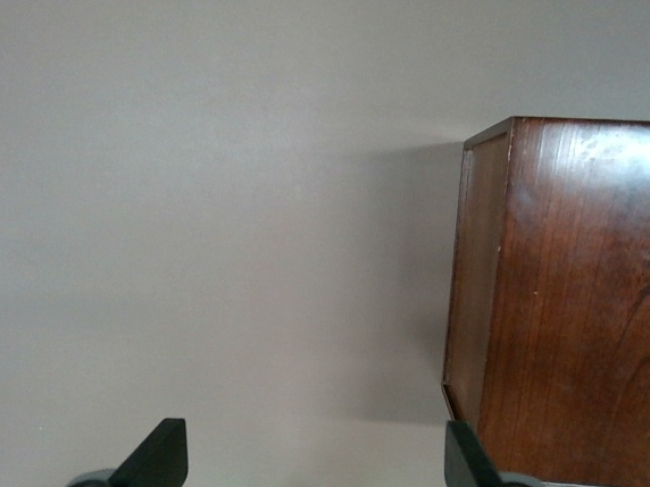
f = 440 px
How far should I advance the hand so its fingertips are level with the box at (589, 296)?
22.9 centimetres along the approach axis.
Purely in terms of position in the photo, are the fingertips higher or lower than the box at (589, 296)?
In the photo, the fingertips appear lower than the box at (589, 296).
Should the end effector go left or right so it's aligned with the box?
I'd say right.
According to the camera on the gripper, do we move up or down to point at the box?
Head up to aim at the box.
